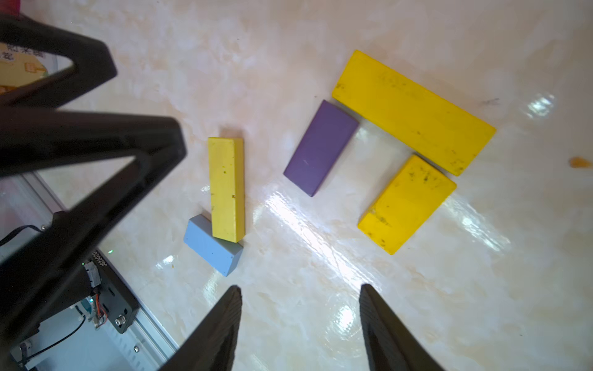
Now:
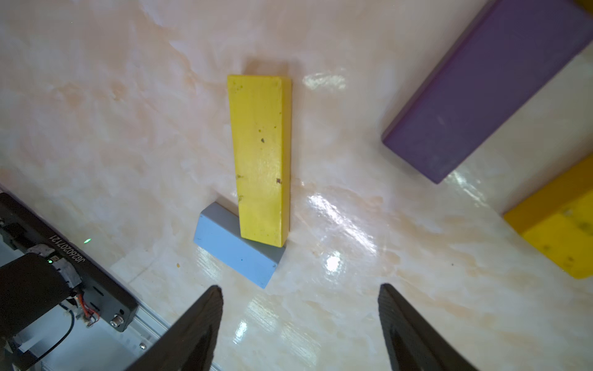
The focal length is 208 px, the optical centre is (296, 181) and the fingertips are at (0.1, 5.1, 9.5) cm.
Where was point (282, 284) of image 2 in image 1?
[242, 278]
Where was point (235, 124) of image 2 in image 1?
[211, 164]
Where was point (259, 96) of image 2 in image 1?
[222, 148]
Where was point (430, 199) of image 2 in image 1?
[320, 209]
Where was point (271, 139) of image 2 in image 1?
[229, 171]
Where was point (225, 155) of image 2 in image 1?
[207, 182]
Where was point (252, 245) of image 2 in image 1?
[219, 242]
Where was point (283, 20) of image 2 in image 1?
[238, 109]
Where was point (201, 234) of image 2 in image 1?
[188, 235]
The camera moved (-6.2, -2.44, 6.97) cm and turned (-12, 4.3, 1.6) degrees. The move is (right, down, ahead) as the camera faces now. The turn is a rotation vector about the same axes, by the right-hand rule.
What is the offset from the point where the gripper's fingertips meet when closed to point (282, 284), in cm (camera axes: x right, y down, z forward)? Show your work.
Match in image 1: (242, 278)
Lens distortion: small
Corrected for the turn = (242, 278) rotated by (12, -4.3, -1.6) degrees = (232, 232)
Parallax in y = 232 - 284 = -52 px
Pixels from centre = 232 - 181 = 51 px
Depth = (focal length × move down - pixels from centre × move ahead) / parallax = (208 × (-2.44) - 51 × 6.97) / (-52) = (-507.52 - 355.47) / (-52) = -862.99 / (-52) = 16.6 cm
Right of the camera ≈ -1.1 cm
Down from the camera ≈ 7.7 cm
Offset = (right, down, depth) - fingertips = (-1.1, 7.7, 16.6) - (0.1, 5.1, 9.5) = (-1.2, 2.6, 7.1) cm
If I closed now, would that point be between the fingertips? no
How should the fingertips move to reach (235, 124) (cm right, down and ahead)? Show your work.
Match in image 1: (211, 164)
Lens distortion: small
Corrected for the turn = (211, 164) rotated by (12, -4.3, -1.6) degrees = (187, 120)
Parallax in x = 187 - 235 = -48 px
Pixels from centre = 187 - 296 = -109 px
Depth = (focal length × move right - pixels from centre × move ahead) / parallax = (208 × (-6.2) - (-109) × 6.97) / (-48) = (-1289.6 - (-759.73)) / (-48) = -529.87 / (-48) = 11.0 cm
Right of the camera ≈ -3.2 cm
Down from the camera ≈ -2.8 cm
Offset = (right, down, depth) - fingertips = (-3.2, -2.8, 11.0) - (0.1, 5.1, 9.5) = (-3.3, -7.9, 1.5) cm
If I closed now, would that point be between the fingertips? no
